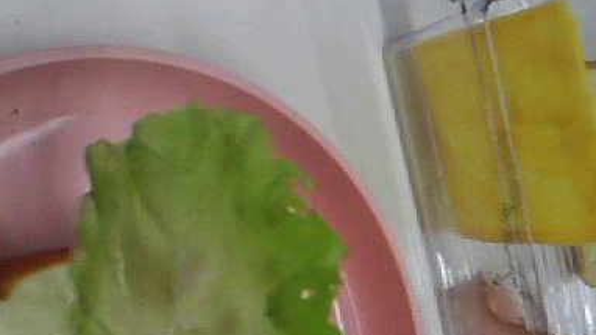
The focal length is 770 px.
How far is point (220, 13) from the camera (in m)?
0.260
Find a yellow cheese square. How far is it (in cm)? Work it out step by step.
Position in the image: (565, 192)
Edges: (491, 22), (546, 241)
Apparent span = sqrt((546 - 491)**2 + (241 - 22)**2) = 226 px
Actual span ~ 7.9 cm
Distance = focal length * actual span / apparent span = 770 * 7.9 / 226 = 26.9 cm
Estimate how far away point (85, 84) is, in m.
0.203
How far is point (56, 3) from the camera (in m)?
0.223
